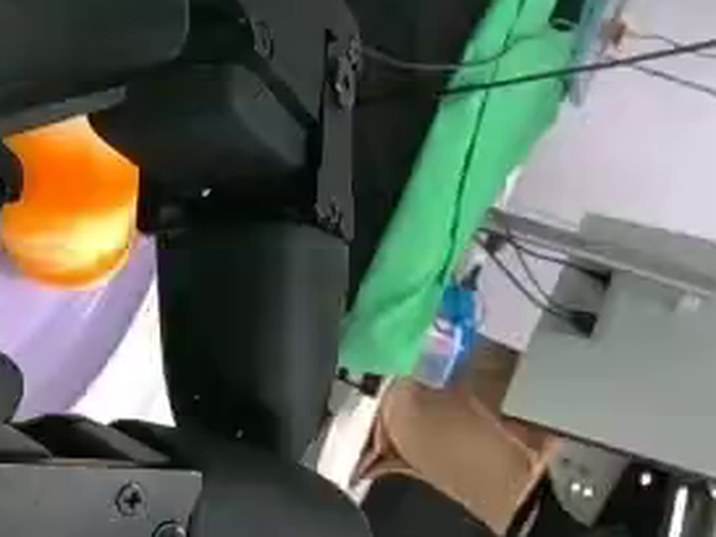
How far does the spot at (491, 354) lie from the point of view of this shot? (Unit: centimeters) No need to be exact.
155 cm
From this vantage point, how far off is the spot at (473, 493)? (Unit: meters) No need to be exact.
1.41 m
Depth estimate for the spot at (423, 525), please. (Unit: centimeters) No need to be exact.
198 cm
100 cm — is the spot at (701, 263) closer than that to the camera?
No
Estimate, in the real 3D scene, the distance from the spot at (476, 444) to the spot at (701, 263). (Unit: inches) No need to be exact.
19 in
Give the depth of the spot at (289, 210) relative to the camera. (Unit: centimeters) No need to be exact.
13 cm
